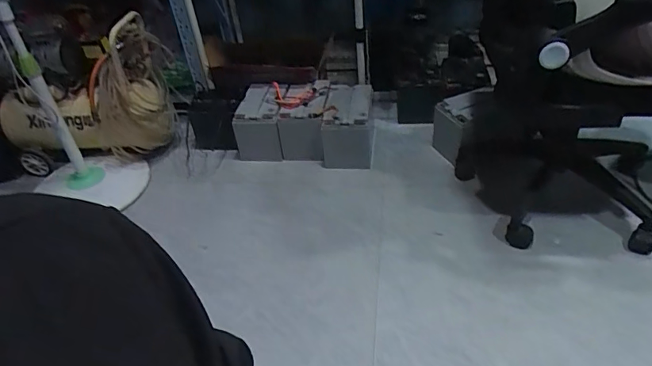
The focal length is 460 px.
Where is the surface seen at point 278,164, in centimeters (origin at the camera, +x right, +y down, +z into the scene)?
(-15.6, -6.2, 151.7)

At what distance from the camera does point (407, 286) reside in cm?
110.6

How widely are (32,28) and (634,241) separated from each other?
1810 millimetres

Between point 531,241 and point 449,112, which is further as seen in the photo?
point 449,112

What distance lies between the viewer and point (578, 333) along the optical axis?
1.005 meters

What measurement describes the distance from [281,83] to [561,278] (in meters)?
1.060

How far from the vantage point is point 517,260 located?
1.133m

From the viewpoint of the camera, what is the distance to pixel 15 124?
5.126ft

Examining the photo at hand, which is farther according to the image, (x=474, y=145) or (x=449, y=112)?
(x=449, y=112)

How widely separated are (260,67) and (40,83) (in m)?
0.650

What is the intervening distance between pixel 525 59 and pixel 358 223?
23.89 inches

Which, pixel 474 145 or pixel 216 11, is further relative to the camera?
pixel 216 11

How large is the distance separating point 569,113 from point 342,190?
643mm

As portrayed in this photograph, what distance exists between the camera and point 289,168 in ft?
4.902

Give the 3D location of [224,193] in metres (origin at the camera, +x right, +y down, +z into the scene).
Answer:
(-0.337, 0.035, 1.515)

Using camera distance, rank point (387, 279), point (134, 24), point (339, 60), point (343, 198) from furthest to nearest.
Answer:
point (339, 60), point (134, 24), point (343, 198), point (387, 279)

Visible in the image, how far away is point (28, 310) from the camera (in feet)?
0.650

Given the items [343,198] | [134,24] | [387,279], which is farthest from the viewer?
[134,24]

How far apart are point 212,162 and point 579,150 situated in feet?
3.634

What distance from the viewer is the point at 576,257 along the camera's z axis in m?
1.125

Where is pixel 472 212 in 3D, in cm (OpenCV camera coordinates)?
(39.9, 8.1, 125.0)

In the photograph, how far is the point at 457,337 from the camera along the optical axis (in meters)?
1.056

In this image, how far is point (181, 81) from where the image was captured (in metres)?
1.784
